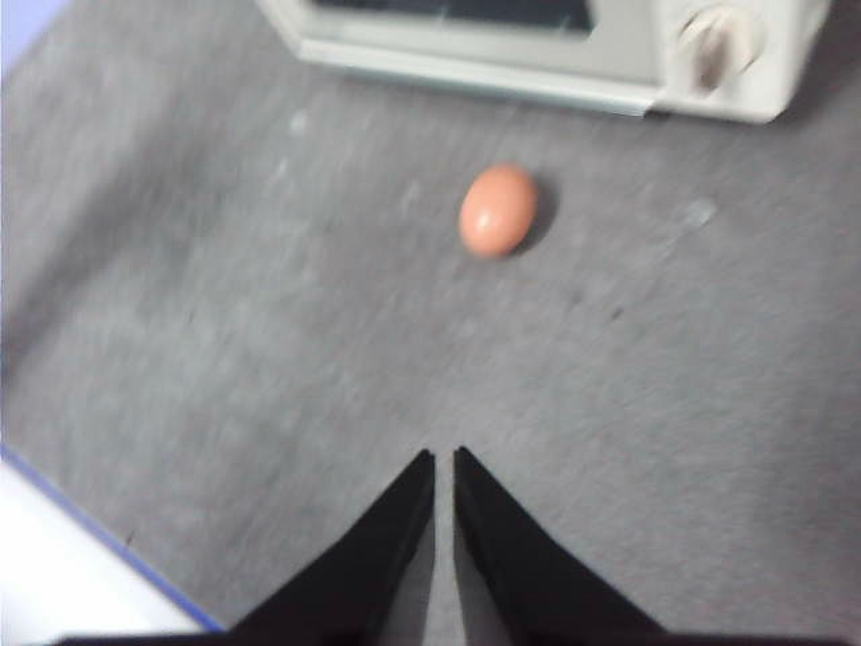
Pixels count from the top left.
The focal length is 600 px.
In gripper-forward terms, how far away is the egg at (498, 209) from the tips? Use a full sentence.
Projected onto the approach axis, the distance from the fingertips to the egg at (498, 209) comes to 25.2 centimetres.
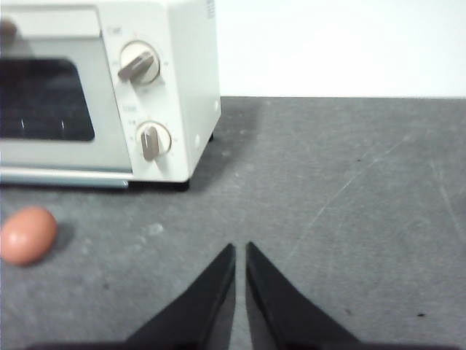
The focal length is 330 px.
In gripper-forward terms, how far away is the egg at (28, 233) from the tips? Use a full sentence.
Projected onto the approach axis, the distance from the fingertips to the egg at (28, 233) comes to 14.8 centimetres.
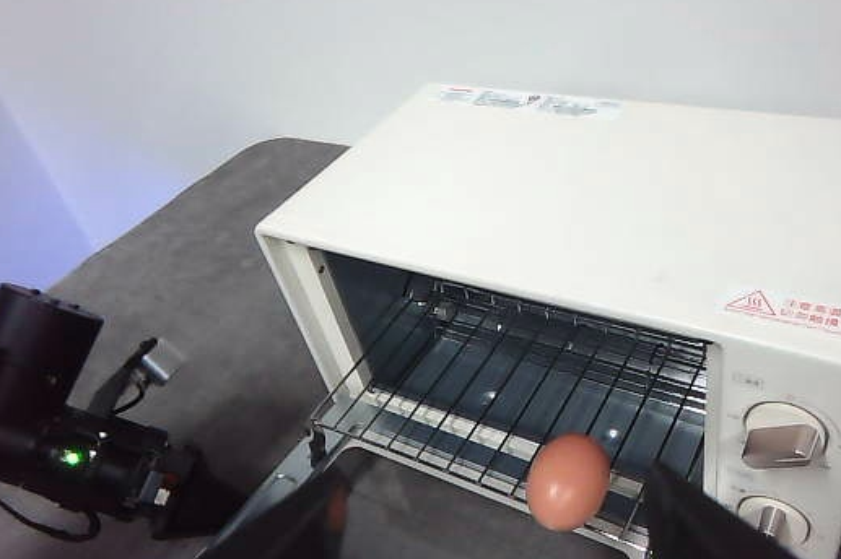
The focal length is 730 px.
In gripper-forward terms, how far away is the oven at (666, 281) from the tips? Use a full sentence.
Projected onto the approach axis, the distance from the fingertips to the oven at (666, 281) comes to 23.9 centimetres.
